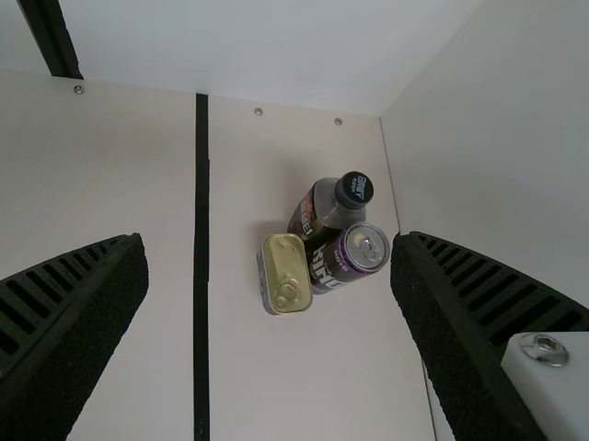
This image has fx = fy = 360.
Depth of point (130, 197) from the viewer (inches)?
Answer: The depth is 18.6 inches.
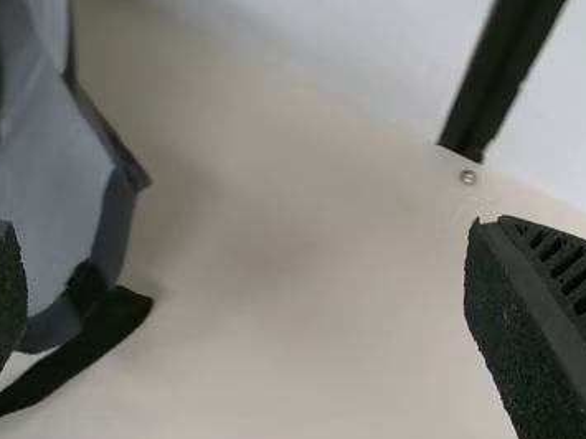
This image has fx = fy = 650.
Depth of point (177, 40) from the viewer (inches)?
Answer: The depth is 22.5 inches.
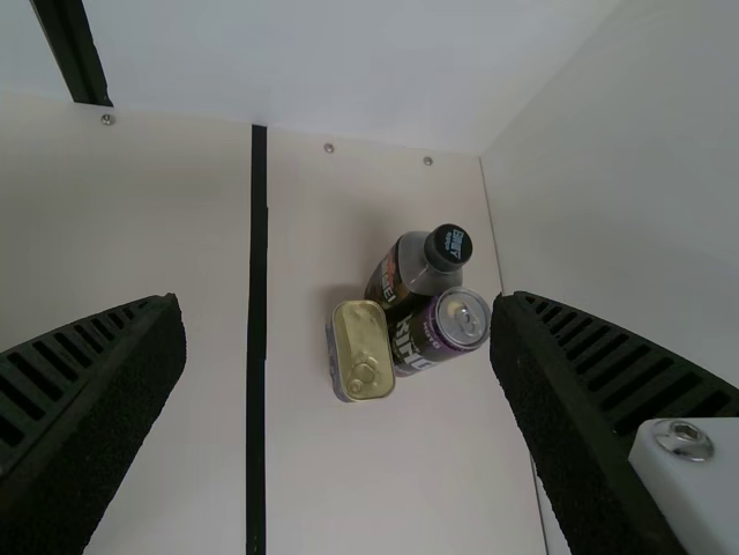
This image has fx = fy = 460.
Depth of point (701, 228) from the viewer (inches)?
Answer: The depth is 13.8 inches.
